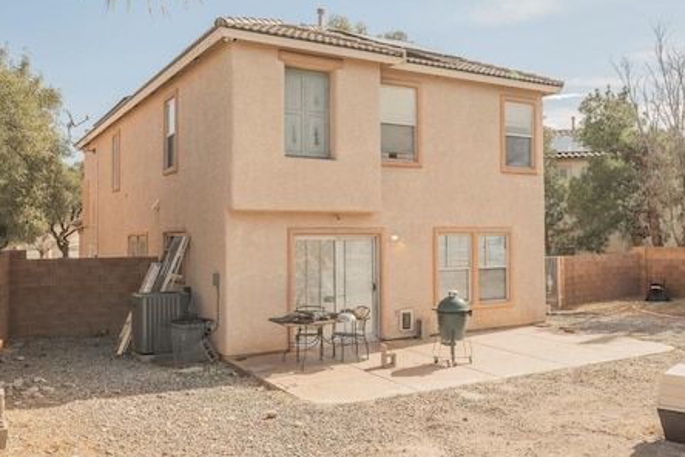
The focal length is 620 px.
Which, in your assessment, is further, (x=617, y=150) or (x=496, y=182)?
(x=617, y=150)

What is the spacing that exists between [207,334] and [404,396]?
499 centimetres

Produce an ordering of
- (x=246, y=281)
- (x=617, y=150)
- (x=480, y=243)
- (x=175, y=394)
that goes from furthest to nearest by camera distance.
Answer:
(x=617, y=150) → (x=480, y=243) → (x=246, y=281) → (x=175, y=394)

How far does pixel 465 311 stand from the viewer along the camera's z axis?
1126 cm

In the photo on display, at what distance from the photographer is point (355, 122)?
12.8 metres

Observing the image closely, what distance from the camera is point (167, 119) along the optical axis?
15.8m

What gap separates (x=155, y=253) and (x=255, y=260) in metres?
5.64

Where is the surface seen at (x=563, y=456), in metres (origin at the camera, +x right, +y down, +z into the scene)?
(2.44, 2.51, 6.65)

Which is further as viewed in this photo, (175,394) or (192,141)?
(192,141)

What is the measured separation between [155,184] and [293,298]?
6.35m

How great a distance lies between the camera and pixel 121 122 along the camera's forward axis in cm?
2040

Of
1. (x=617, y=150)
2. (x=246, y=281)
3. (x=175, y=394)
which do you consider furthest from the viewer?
(x=617, y=150)

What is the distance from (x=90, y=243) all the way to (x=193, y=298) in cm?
1426

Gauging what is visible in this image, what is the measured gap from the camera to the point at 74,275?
1544cm

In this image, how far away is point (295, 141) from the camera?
12541 mm

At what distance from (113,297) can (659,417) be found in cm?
1264

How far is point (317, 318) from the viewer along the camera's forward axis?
38.1ft

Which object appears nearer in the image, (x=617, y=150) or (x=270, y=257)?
(x=270, y=257)

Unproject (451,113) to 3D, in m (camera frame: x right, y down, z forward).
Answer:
(2.61, -2.75, 14.56)

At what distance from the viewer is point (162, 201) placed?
52.4 feet

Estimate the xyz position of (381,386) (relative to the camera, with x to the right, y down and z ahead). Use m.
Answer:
(0.64, 2.53, 9.90)

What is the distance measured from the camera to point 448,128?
571 inches

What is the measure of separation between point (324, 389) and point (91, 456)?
12.0 feet
